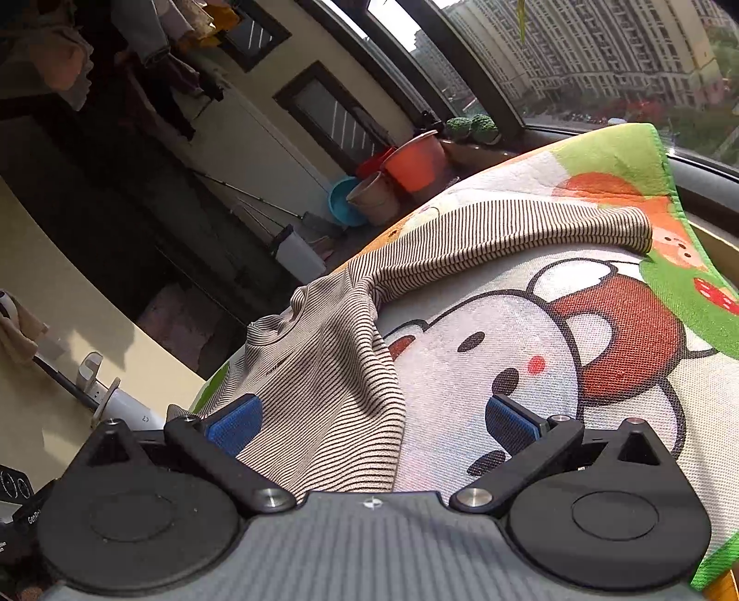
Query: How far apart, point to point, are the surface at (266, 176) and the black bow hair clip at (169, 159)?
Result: No black bow hair clip visible.
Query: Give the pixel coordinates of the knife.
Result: Not in the image.
